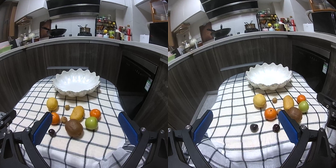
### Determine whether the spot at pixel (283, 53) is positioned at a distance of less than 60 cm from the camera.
no

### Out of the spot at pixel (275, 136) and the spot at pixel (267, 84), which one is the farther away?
the spot at pixel (267, 84)

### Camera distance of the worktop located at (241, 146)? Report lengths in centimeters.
about 19.8 cm

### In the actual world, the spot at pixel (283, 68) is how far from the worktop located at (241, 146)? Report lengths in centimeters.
about 50.6 cm

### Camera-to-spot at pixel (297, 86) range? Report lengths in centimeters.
about 42.4 cm

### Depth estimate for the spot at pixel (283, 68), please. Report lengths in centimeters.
about 51.3 cm

